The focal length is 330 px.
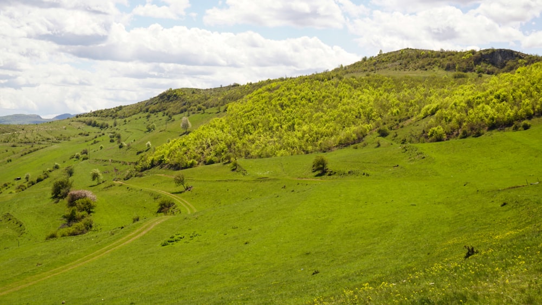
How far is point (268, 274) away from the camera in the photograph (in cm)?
3659

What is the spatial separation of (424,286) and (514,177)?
2154 inches

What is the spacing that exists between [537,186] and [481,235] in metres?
19.2

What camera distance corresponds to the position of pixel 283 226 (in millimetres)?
56344

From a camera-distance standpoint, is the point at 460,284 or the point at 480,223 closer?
the point at 460,284

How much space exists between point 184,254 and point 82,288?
47.2ft

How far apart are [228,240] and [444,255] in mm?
35015

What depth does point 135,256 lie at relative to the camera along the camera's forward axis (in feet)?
182

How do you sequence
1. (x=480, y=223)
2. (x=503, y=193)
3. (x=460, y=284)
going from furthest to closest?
(x=503, y=193) > (x=480, y=223) > (x=460, y=284)

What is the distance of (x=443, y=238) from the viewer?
35750 mm

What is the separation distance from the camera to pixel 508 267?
70.6 ft

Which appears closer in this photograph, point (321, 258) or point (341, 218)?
point (321, 258)

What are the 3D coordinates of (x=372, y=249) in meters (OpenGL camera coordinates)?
(11.53, -11.01, -37.84)

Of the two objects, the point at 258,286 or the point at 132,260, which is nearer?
the point at 258,286

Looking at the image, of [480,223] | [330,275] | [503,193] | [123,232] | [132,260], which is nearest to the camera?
[330,275]

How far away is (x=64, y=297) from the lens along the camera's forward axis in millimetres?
39750

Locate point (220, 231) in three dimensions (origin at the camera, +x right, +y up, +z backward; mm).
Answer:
(-9395, -14829, -62500)

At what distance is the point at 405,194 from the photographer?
61594 mm

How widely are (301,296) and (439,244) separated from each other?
642 inches

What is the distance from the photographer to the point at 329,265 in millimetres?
35469

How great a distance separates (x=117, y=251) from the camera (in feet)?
196

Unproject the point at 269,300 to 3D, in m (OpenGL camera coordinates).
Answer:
(-0.11, -11.96, -26.86)

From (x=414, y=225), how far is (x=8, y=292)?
55.6 meters
